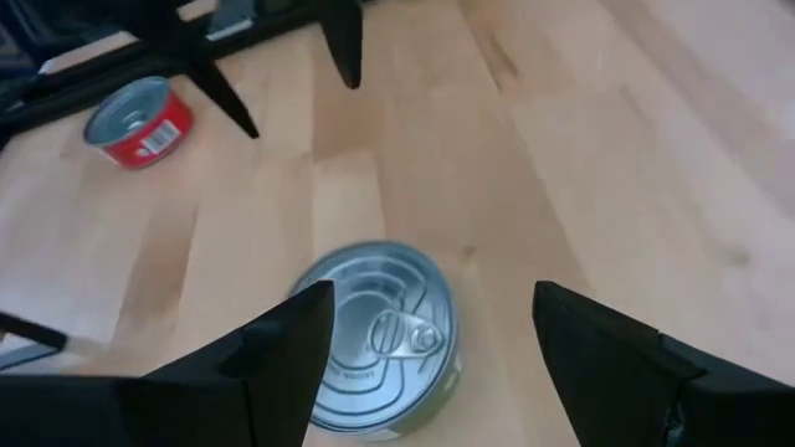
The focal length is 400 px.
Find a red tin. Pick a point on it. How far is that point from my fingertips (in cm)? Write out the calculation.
Where the fingertips would meet: at (438, 296), depth ≈ 11.0 cm
Red tin: at (138, 121), depth ≈ 34.1 cm
Ahead = object depth − fingertip depth = 34.1 − 11.0 = 23.1 cm
Right of the fingertips ≈ -23.4 cm
Down from the fingertips ≈ -10.9 cm
Total distance = √(ahead² + right² + down²) = √(23.1² + (-23.4)² + (-10.9)²) = 34.6 cm
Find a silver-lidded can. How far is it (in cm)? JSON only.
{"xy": [380, 335], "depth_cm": 17.1}
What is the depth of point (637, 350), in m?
0.07
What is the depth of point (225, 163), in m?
0.32
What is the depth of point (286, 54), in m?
0.39
